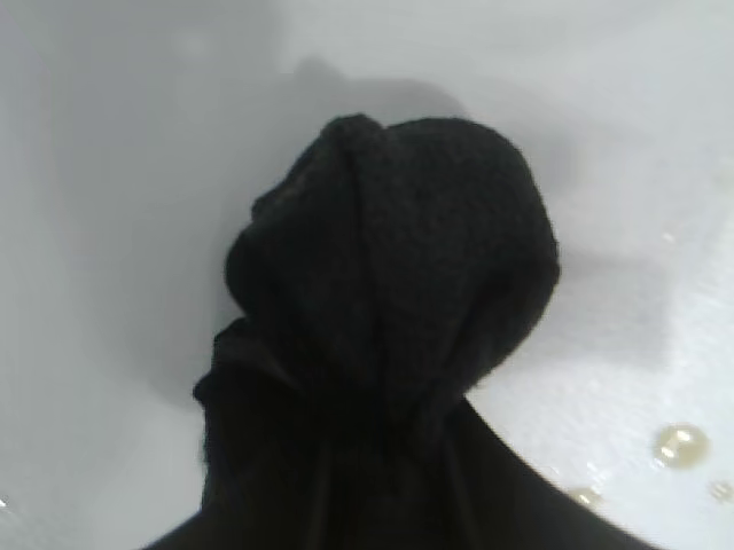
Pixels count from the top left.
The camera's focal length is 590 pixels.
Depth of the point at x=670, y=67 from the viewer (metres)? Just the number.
0.129
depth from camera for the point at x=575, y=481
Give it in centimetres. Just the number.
15.1
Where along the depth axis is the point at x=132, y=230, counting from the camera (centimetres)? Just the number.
13.7
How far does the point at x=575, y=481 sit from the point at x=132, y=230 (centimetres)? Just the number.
12.5
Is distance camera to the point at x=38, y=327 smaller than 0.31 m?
yes
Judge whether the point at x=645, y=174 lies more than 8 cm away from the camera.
yes
